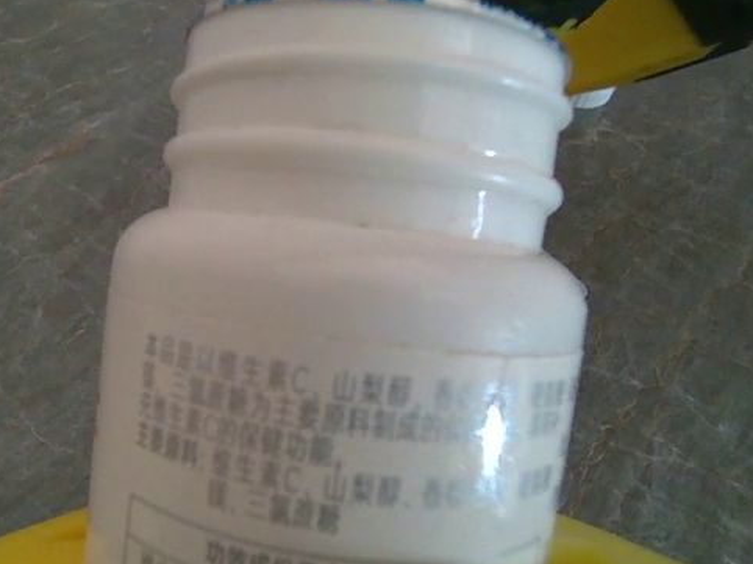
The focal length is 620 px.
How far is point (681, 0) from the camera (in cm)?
20.8
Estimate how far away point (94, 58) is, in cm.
34.4
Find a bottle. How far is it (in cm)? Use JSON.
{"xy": [358, 324], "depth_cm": 4.9}
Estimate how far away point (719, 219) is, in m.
0.284
